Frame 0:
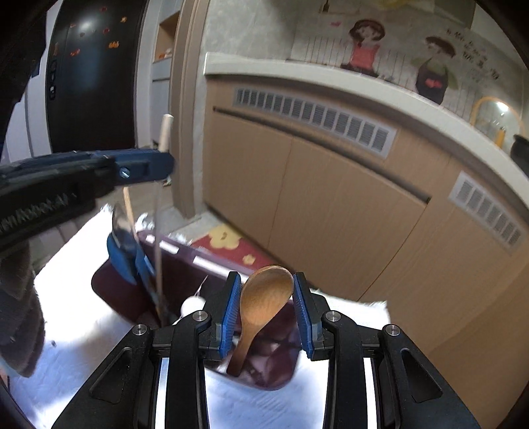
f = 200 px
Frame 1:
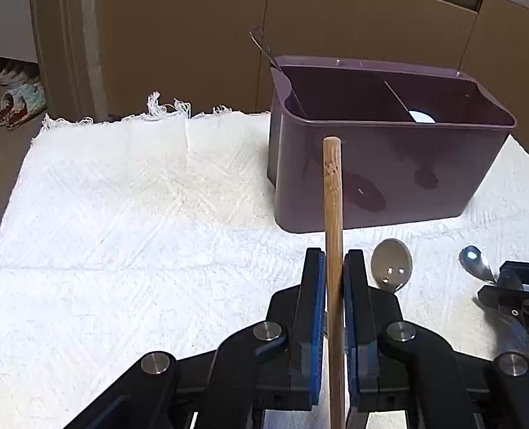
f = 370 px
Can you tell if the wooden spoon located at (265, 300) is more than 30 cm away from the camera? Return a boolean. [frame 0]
false

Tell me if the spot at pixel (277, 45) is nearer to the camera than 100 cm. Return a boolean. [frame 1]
true

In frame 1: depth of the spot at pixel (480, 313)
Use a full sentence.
The distance between the camera and the spot at pixel (480, 313) comes out to 23.5 cm.

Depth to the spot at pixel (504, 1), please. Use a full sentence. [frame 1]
The camera depth at the spot at pixel (504, 1) is 51.5 cm.

